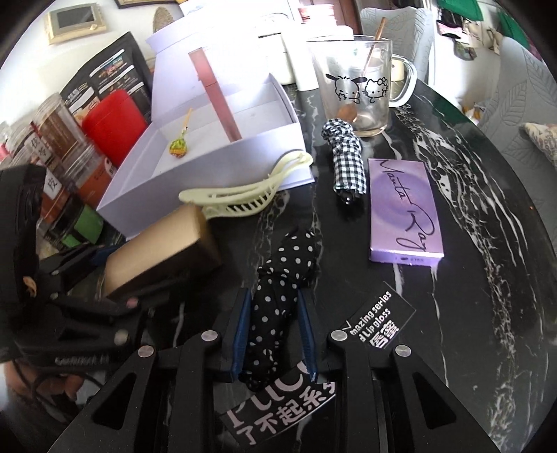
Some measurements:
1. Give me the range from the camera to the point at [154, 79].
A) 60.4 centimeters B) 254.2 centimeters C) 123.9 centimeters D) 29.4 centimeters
D
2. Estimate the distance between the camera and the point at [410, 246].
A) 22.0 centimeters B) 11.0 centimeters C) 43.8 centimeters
B
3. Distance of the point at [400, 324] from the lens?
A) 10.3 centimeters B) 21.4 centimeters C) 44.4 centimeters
A
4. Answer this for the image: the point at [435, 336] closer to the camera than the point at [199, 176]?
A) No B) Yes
B
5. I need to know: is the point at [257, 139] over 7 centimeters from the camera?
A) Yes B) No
A
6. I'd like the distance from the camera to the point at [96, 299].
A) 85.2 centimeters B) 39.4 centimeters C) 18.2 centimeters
C
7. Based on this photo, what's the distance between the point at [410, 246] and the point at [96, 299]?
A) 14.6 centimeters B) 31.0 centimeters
B
